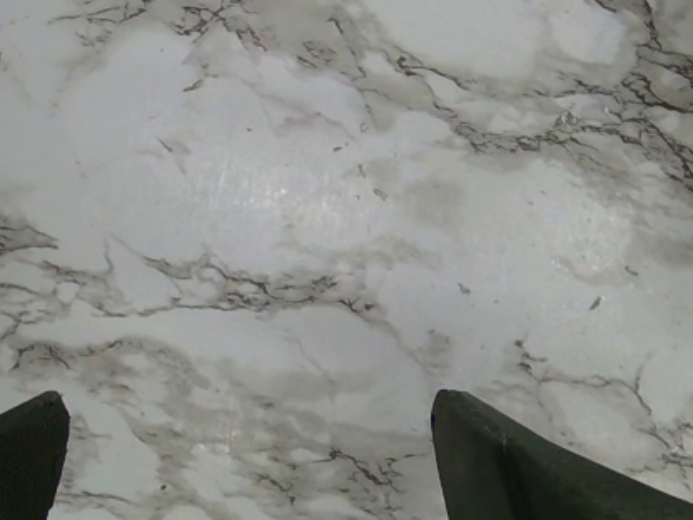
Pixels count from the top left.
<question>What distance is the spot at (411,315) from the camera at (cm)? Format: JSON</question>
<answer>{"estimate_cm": 28.4}</answer>
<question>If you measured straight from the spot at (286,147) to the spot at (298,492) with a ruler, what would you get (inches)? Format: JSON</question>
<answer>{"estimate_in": 5.9}</answer>
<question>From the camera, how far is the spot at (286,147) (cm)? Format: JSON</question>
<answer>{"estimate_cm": 28.2}</answer>
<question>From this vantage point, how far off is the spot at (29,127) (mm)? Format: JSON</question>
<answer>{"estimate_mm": 277}</answer>
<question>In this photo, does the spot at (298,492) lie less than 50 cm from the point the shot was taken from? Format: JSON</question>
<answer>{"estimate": true}</answer>
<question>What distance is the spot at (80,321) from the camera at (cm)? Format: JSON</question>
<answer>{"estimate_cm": 27.8}</answer>
